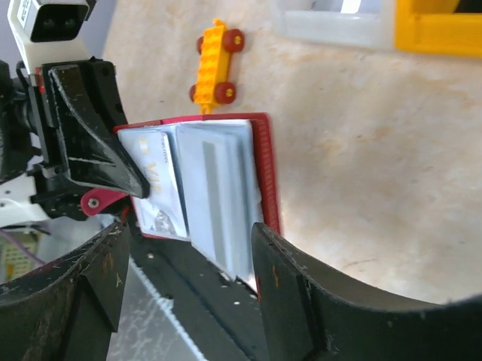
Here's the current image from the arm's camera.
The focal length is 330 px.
Query: A tight bounding box around the red-and-yellow toy block seen at 221,41 must grow to also include the pale credit card seen at 146,143. Which side edge has to be pushed outward, the left or right one?
Result: left
Query: If the image is cropped to the columns between its left edge and the red-and-yellow toy block seen at 221,41's center, is the pale credit card seen at 146,143's center inside the crop?
Result: yes
Query: Which has less clearance from the photo's bottom edge, the red-and-yellow toy block seen at 221,41 or the pale credit card seen at 146,143?
Result: the pale credit card
Query: A gripper starting at the camera moves straight at a fixed speed. Which of the red-and-yellow toy block seen at 221,41 or the pale credit card seen at 146,143 takes more time to reach?
Result: the red-and-yellow toy block
